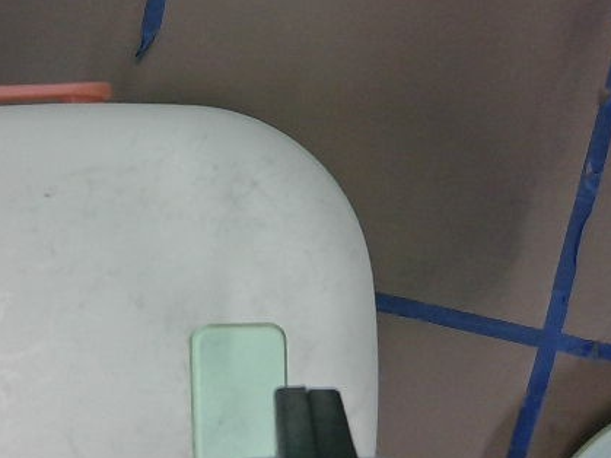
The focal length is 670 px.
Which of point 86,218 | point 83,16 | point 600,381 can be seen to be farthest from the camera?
point 600,381

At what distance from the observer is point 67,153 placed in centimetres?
17.8

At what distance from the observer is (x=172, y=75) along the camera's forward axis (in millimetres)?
354

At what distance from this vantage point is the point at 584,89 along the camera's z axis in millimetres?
357

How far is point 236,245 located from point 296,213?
0.060 feet

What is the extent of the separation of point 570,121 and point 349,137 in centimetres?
11.6

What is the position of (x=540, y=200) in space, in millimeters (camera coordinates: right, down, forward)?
(124, -15, 366)

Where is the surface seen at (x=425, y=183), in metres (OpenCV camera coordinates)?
(0.064, -0.025, 0.364)

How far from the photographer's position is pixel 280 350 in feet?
0.602

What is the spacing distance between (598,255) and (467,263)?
69mm

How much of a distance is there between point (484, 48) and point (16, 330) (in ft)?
0.894

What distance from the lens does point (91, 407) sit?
0.183 metres

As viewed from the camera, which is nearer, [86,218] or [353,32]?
[86,218]

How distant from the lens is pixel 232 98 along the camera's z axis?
0.356 m

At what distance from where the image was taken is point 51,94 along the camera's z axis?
0.215m

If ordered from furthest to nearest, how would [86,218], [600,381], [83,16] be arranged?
1. [600,381]
2. [83,16]
3. [86,218]

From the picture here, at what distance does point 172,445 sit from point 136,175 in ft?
0.242

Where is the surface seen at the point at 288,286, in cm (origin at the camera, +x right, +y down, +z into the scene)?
(-0.5, 1.5, 18.2)

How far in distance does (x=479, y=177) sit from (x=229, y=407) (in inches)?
8.85

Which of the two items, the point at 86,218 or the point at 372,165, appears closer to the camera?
the point at 86,218

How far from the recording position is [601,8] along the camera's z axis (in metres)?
0.350

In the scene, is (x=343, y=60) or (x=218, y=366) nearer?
(x=218, y=366)

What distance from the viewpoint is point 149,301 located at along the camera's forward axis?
0.180 metres
